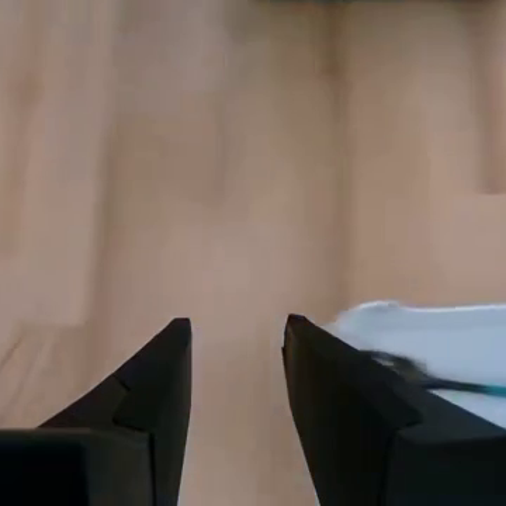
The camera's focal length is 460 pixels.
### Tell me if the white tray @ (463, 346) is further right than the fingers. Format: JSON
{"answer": true}

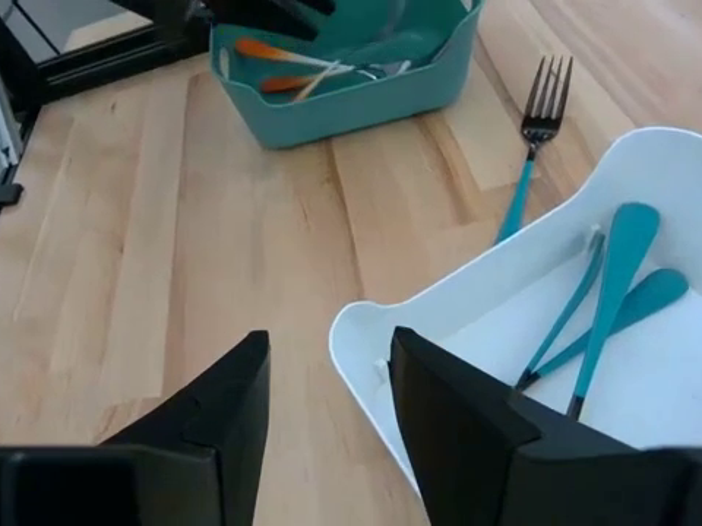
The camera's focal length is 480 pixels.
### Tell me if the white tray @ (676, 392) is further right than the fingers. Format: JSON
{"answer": true}

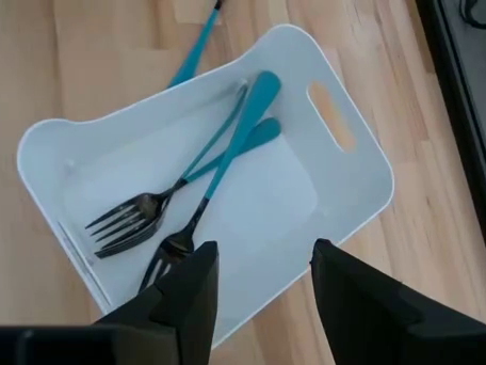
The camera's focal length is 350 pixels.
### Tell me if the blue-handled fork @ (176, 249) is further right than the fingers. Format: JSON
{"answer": false}

